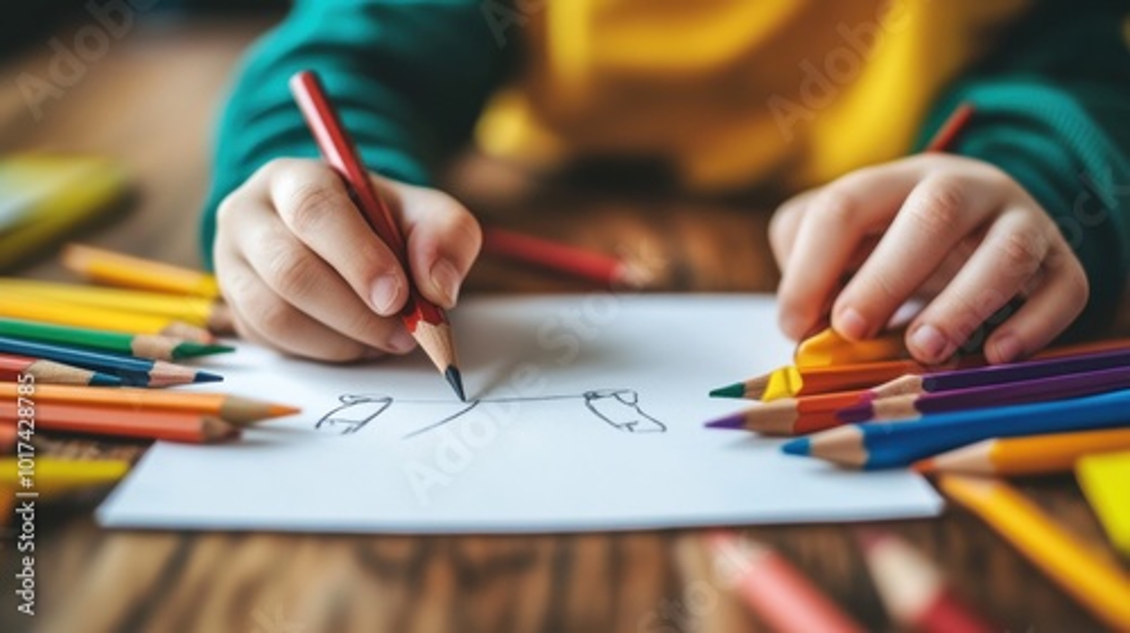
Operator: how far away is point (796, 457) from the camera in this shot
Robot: roughly 15 in
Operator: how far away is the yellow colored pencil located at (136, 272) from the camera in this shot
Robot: roughly 19 in
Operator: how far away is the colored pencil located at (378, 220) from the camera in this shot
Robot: roughly 17 in
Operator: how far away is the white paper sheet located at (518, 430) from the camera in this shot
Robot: roughly 15 in
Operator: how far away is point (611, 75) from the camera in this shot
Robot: roughly 23 in
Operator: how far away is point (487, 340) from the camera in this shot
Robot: roughly 17 in
